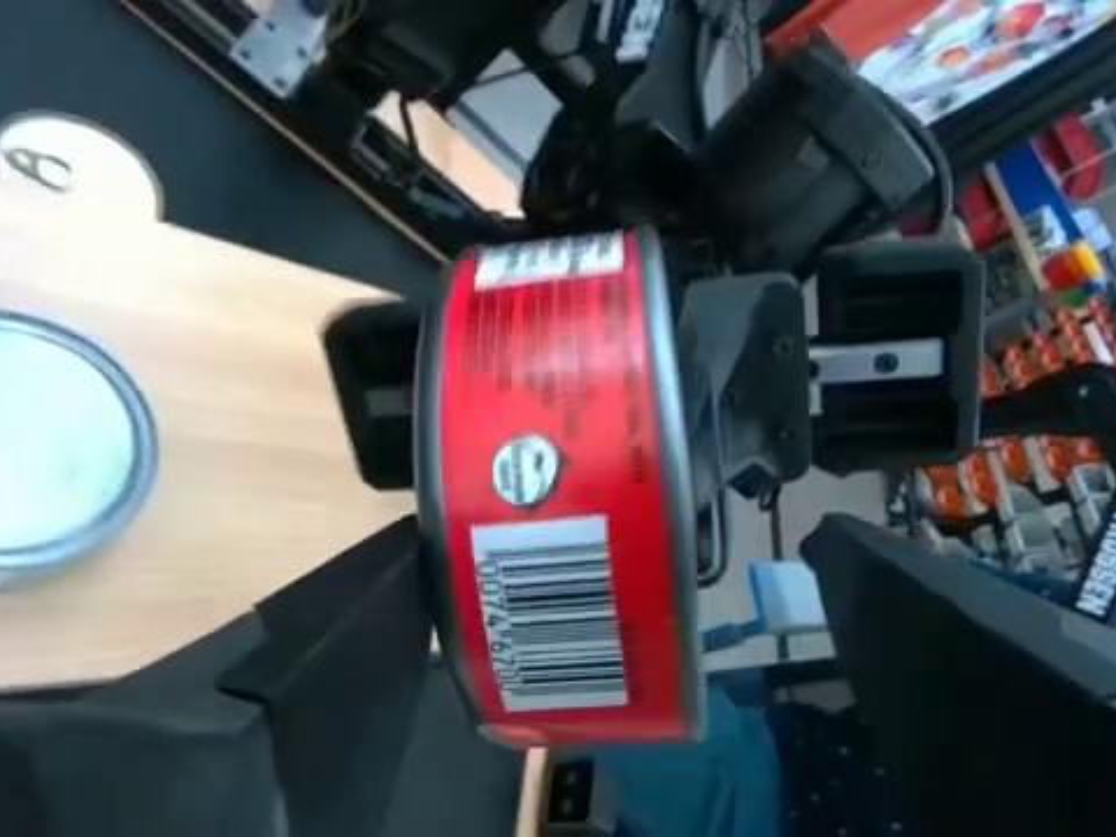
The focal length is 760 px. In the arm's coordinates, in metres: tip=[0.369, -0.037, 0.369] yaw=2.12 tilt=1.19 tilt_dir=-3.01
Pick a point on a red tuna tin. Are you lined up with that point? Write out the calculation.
Red tuna tin: at (563, 466)
Going straight down, the gripper lands at: (88, 796)
Error right in the image: about -0.023 m (measured in the arm's xy plane; from this camera angle, the point appears right of the landing spot)
Error up in the image: about -0.001 m
Image right, in the arm's axes = (cos(yaw), sin(yaw)) = (cos(2.12), sin(2.12)) = (-0.522, 0.853)
Image up, in the arm's axes = (-sin(yaw), cos(yaw)) = (-0.853, -0.522)
Move = error right * image right + error up * image up = -0.023 * (-0.522, 0.853) + (-0.001) * (-0.853, -0.522) = (0.013, -0.019) m
Goal = tip + move = (0.369, -0.037) + (0.013, -0.019) = (0.382, -0.056) m
Distance to move = sqrt(0.013^2 + (-0.019)^2) = 0.023 m
Lined up (within 0.02 m)? 0.023 >= 0.02, so no
